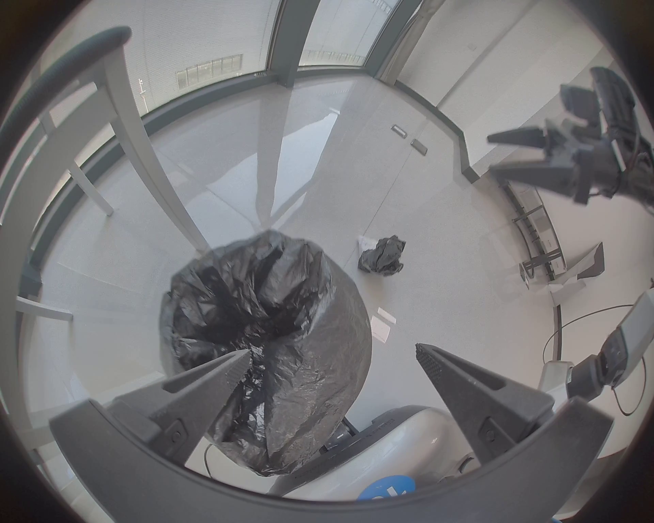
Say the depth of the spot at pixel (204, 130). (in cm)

approx. 48.1 cm

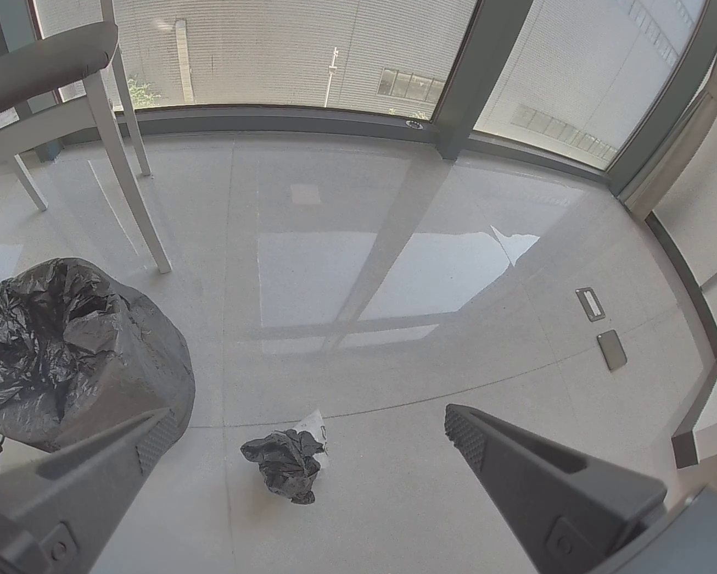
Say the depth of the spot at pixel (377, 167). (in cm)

approx. 89.9 cm

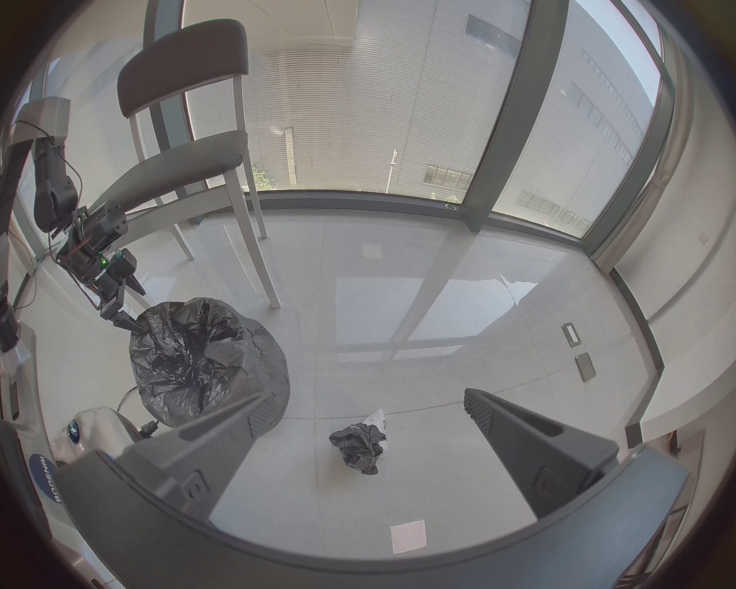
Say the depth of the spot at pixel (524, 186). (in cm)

approx. 91.4 cm

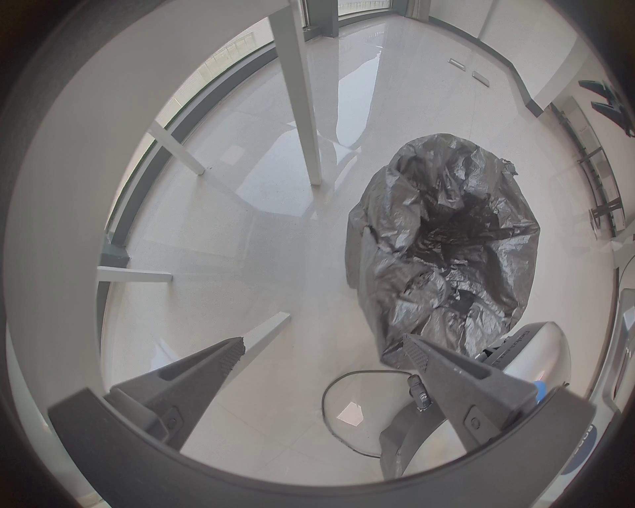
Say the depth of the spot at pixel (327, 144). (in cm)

approx. 41.8 cm

